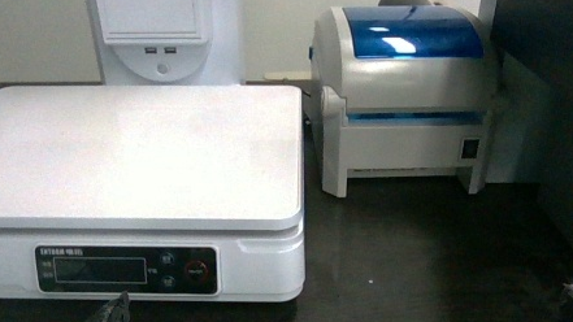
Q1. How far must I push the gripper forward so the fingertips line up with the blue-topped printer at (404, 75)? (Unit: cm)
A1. 40.5

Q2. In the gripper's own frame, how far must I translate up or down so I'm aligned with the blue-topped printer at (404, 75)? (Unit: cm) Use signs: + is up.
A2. -8.1

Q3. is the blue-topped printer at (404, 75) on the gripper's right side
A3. yes

